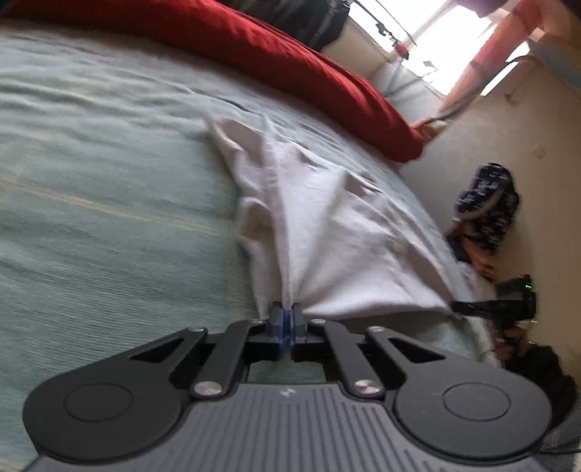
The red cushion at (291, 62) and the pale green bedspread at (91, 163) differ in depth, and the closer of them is the pale green bedspread.
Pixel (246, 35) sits 0.421 metres from the camera.
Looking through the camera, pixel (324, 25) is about 1.070 metres away.
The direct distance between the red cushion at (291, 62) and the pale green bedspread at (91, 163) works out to 0.519 metres.
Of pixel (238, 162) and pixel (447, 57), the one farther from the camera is pixel (447, 57).
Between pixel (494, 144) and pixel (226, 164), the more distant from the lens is pixel (494, 144).
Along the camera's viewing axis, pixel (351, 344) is 0.085 metres out.
